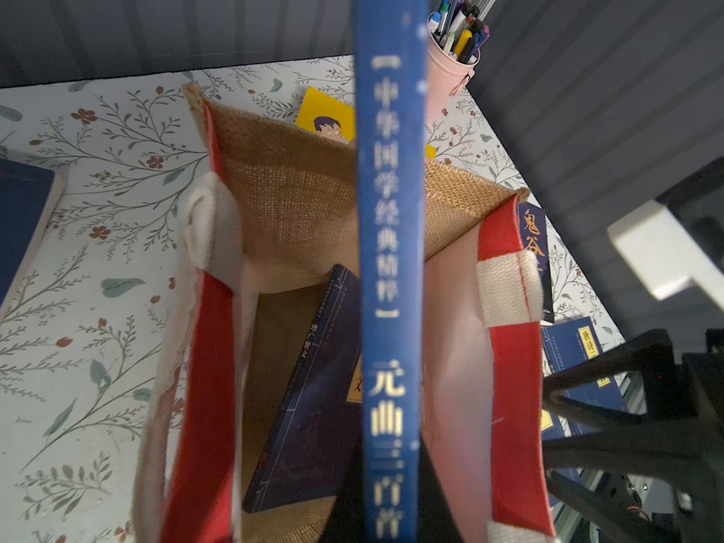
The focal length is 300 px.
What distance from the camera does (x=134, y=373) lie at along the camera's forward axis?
0.954 feet

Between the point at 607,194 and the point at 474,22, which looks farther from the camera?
the point at 607,194

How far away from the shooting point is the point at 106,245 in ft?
1.035

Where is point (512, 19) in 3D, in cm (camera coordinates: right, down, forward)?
(26.9, -42.0, 51.8)

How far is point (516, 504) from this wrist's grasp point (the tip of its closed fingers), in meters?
0.090

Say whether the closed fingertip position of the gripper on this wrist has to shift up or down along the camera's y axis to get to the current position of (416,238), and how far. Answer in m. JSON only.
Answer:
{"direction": "up", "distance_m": 0.055}

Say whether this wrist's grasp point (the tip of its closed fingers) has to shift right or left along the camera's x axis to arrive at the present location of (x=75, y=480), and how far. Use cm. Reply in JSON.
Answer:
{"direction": "left", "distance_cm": 23.0}

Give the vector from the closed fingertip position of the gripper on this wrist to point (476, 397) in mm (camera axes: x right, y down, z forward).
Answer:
(58, 17, 74)

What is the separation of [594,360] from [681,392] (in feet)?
0.120

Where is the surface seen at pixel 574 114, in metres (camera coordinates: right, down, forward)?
(0.367, -0.253, 0.493)

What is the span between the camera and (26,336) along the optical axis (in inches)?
10.86

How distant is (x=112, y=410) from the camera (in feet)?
0.912

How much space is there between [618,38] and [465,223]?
0.484 metres

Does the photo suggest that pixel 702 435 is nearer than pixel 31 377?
Yes

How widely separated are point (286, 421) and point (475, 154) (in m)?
0.523

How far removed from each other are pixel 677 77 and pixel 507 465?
1.802 ft

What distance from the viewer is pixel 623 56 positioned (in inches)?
16.41

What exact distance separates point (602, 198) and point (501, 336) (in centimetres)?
50.8

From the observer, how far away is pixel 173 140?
1.212ft

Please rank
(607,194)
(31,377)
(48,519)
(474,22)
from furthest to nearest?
(607,194) > (474,22) > (31,377) > (48,519)

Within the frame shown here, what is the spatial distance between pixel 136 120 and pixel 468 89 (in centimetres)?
58.9

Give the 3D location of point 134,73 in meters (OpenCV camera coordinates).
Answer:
(-0.273, -0.224, 0.394)

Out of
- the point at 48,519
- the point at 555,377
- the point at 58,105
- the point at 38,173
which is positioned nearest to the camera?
the point at 555,377

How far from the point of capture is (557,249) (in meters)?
0.555

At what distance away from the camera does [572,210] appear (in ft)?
1.805

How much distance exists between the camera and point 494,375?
6.35 inches

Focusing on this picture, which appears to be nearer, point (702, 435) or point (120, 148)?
point (702, 435)
